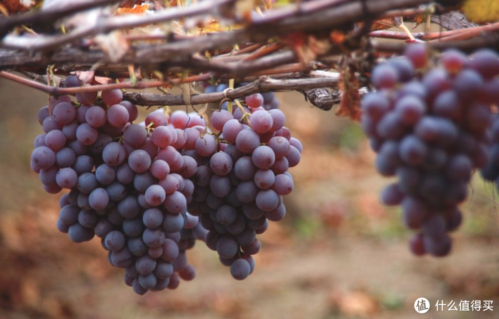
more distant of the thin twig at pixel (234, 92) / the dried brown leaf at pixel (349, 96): The thin twig.
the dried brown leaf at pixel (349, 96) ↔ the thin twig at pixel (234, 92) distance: 12.4 cm.
